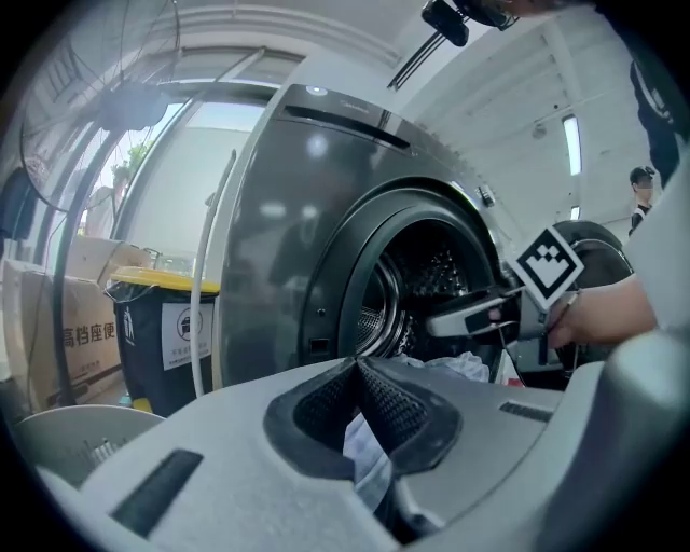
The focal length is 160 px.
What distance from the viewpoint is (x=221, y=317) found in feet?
0.352

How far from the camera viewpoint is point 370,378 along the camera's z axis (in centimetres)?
8.8

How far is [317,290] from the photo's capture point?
14.1 centimetres

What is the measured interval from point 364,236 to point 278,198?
91mm

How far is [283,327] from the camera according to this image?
4.91 inches

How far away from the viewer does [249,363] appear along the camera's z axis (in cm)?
11.1

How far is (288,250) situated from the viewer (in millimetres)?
131

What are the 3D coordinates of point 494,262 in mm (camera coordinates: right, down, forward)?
(347, -31, 315)

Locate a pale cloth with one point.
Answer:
[362, 454]

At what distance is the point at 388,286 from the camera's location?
73.7cm

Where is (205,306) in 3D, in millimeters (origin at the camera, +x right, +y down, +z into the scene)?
(-547, 119, 495)

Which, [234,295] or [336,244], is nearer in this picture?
[234,295]

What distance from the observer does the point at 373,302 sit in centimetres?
70.4

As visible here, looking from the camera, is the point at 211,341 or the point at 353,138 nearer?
the point at 353,138

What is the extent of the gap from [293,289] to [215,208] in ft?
1.571

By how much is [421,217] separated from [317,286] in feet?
0.581

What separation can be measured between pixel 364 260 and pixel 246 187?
13.2 centimetres
